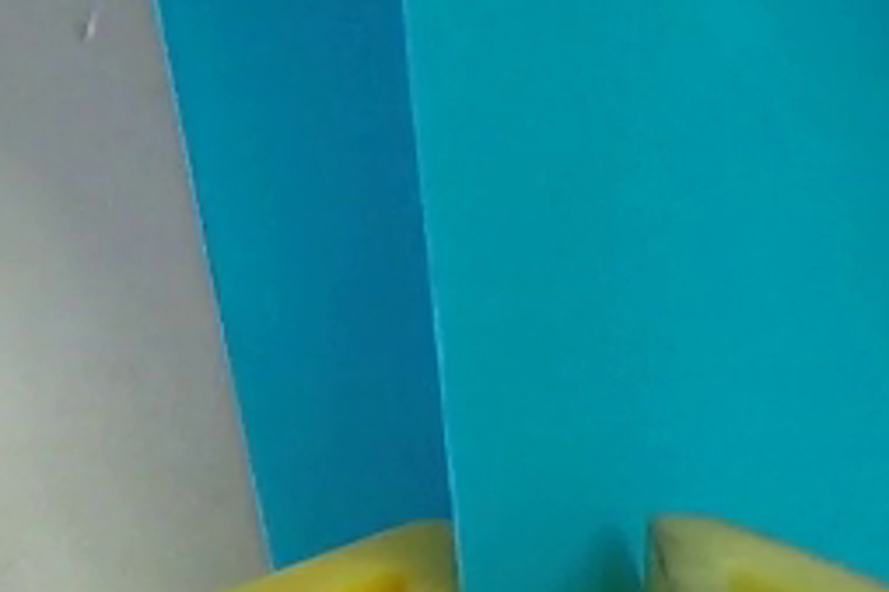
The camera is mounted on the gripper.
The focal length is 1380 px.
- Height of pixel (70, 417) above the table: 0 cm
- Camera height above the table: 11 cm
